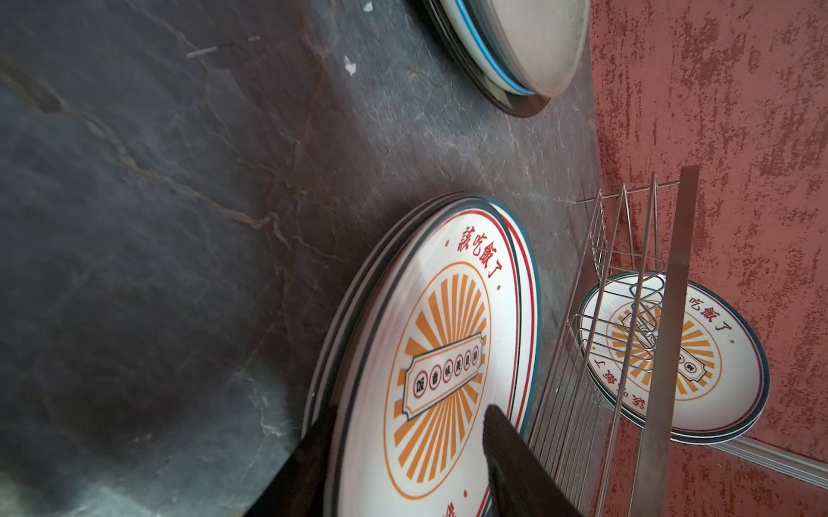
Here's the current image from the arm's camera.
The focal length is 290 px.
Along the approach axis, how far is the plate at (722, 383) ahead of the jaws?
Approximately 0.16 m.
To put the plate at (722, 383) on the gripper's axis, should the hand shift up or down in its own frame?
The gripper should go down.
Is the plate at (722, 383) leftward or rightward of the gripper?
The plate at (722, 383)? right.
